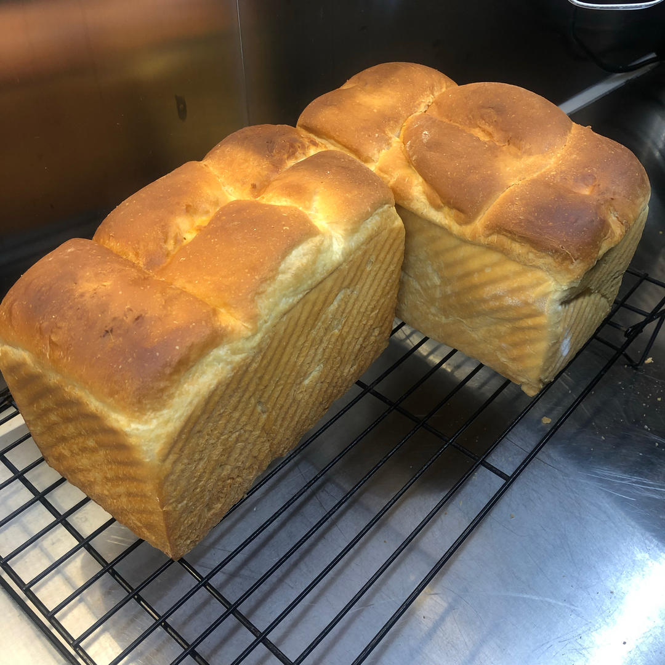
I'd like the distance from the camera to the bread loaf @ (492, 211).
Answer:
50.2 centimeters
